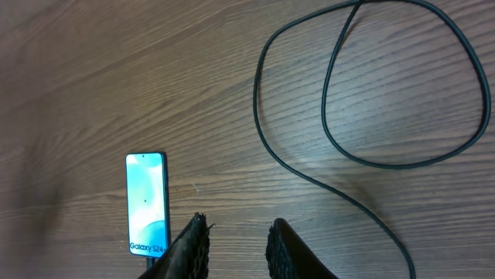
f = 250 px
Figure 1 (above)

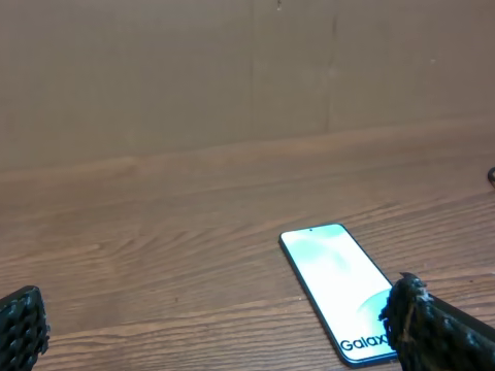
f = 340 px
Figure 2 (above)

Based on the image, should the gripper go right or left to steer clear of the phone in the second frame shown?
left

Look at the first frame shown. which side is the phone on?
left

